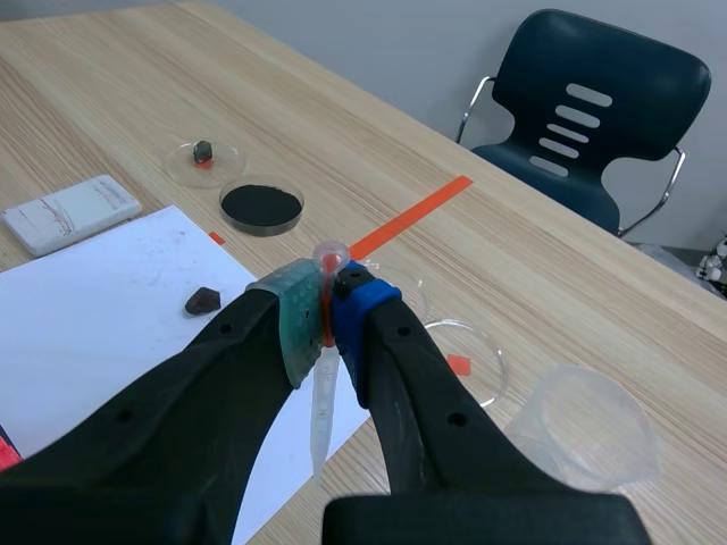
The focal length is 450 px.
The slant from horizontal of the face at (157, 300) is 0°.
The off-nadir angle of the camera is 43°.
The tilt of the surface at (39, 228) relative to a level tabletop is 1°.
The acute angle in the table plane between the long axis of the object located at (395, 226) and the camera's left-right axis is 48°.
